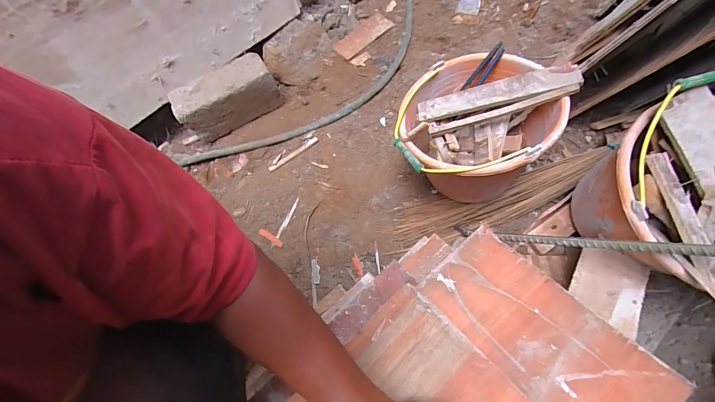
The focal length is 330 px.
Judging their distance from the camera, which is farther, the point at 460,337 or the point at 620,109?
the point at 620,109

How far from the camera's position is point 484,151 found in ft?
2.10

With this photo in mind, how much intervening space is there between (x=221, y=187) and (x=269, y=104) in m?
0.30

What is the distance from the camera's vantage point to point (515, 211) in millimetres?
760

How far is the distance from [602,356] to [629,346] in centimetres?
3.9

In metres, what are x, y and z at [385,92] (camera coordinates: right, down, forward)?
(0.087, -0.338, 1.017)

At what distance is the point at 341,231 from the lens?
79.1cm

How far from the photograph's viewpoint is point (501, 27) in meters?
1.01

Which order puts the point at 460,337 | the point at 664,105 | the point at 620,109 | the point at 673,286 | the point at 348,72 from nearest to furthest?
the point at 460,337 < the point at 664,105 < the point at 673,286 < the point at 620,109 < the point at 348,72

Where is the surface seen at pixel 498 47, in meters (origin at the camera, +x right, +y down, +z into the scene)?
(0.288, -0.315, 0.661)

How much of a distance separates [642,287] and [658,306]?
15.3 centimetres

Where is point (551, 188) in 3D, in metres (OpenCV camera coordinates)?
(0.443, -0.027, 0.732)

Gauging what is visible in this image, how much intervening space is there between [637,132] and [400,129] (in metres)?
0.38

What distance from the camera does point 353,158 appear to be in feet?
2.93

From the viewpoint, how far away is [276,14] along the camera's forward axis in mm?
1057

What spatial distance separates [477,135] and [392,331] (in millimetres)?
452

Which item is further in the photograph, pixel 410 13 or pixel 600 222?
pixel 410 13

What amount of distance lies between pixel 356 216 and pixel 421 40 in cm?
69.2

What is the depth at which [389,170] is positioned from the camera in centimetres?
84.7

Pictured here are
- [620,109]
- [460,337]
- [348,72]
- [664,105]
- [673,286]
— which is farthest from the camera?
[348,72]

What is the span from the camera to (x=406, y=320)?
41.8cm

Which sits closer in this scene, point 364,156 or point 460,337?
point 460,337

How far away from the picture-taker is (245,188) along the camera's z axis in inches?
35.73
